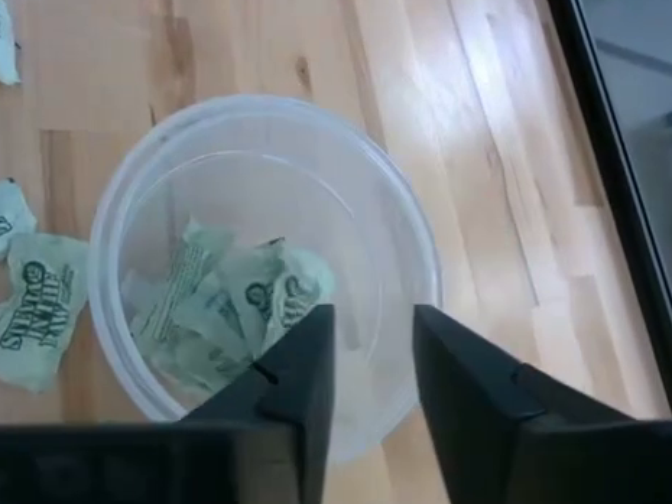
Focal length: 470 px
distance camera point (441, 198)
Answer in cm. 29
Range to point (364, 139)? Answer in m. 0.16
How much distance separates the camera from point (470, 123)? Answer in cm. 32
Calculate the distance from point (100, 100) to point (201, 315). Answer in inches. 4
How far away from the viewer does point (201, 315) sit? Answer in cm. 18
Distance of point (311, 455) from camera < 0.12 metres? yes
